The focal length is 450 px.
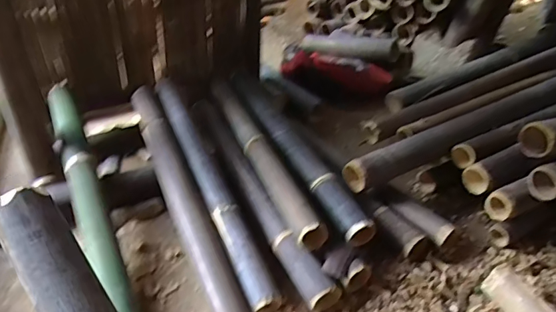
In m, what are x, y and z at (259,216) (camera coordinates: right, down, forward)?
(-0.037, 0.123, 0.916)

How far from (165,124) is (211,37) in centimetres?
37.0

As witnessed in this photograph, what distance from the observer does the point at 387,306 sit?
80.2cm

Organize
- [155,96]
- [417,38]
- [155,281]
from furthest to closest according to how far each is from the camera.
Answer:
1. [417,38]
2. [155,96]
3. [155,281]

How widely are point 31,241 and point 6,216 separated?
0.040m

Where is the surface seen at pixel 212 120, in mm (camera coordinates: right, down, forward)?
(-165, -89, 1143)

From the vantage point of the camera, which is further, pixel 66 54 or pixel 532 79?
pixel 532 79

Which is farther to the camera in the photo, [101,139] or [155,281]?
[101,139]

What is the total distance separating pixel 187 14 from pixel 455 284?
91.8cm

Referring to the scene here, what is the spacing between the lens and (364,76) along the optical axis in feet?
4.642

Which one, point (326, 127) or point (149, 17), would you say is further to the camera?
point (326, 127)

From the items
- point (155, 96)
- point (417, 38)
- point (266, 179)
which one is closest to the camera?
point (266, 179)

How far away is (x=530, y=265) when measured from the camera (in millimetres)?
897

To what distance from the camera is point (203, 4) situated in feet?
3.986

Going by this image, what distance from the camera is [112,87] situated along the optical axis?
3.996 ft

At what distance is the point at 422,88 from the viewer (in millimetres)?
1304

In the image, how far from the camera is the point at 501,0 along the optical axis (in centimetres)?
138.4

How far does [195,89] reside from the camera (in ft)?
3.919

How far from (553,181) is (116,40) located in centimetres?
103.0

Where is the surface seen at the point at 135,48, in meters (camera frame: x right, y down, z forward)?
(-0.374, -0.282, 1.193)

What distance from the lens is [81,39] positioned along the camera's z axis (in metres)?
1.106

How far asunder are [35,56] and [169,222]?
0.524 m

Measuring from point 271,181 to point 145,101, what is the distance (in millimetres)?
381
